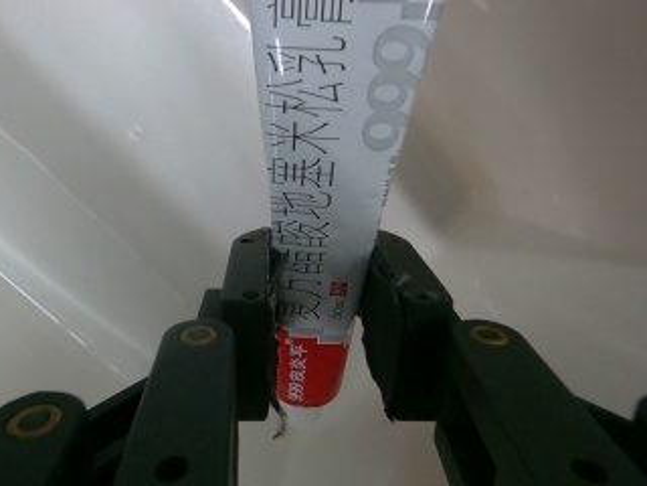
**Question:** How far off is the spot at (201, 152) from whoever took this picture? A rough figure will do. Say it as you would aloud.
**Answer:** one hundred fifty-five millimetres

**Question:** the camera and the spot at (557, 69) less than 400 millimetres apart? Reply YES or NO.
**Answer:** YES

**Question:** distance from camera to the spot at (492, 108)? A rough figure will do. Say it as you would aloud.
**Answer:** one hundred sixty-five millimetres

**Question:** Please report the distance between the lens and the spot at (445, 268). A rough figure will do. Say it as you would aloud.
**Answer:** one hundred seventy-seven millimetres

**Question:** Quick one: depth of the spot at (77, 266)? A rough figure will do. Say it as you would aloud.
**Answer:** one hundred fifty-seven millimetres

